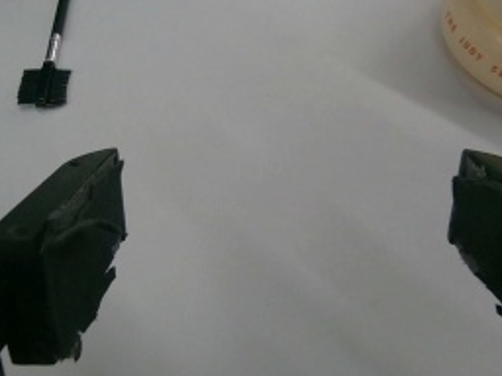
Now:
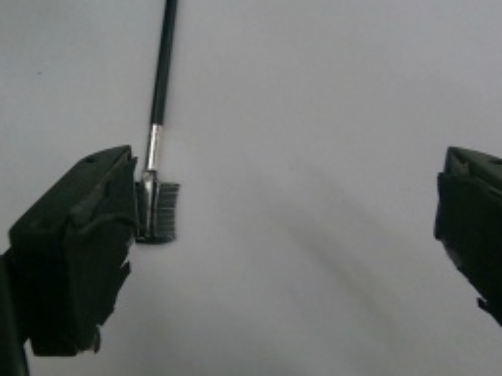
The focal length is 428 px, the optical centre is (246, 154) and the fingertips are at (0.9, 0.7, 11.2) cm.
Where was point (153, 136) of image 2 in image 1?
[55, 41]
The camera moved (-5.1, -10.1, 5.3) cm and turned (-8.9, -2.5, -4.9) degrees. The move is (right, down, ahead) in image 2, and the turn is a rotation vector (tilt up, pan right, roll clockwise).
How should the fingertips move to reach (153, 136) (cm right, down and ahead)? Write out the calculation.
In image 1: (55, 41)
Lens distortion: small
Without the rotation = (55, 41) rotated by (8.9, 2.5, 4.9) degrees = (80, -47)
Parallax in y = -47 − 136 = -183 px
Pixels from centre = -47 − 154 = -201 px
Depth = (focal length × move down − pixels from centre × move ahead) / parallax = (428 × (-10.1) − (-201) × 5.3) / (-183) = (-4322.8 − (-1065.3)) / (-183) = -3257.5 / (-183) = 17.8 cm
Right of the camera = (x − centre x) × depth / focal length = (153 − 246) × 17.8 / 428 = -3.9 cm
Down from the camera = (y − centre y) × depth / focal length = (136 − 154) × 17.8 / 428 = -0.7 cm
From the fingertips = (right, down, depth) − fingertips = (-3.9, -0.7, 17.8) − (0.9, 0.7, 11.2) = (-4.8, -1.4, 6.6) cm
If I closed now, would that point be between the fingertips? no
